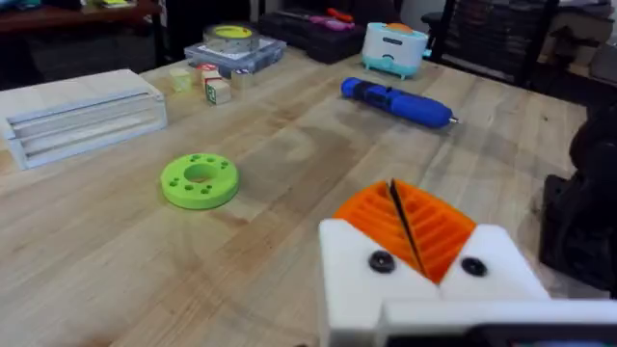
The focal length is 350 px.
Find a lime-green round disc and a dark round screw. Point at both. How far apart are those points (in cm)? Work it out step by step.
Lime-green round disc: pixel (200, 177), depth ≈ 43.5 cm
Dark round screw: pixel (382, 263), depth ≈ 11.0 cm
Offset in the image plane ≈ 15.7 cm
Depth offset = 43.5 − 11.0 = 32.5 cm
Distance = √(offset in the image plane² + depth offset²) = √(15.7² + 32.5²) = 36.1 cm
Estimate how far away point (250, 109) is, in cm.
59.5
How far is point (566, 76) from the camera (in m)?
1.616
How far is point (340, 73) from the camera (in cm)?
77.3
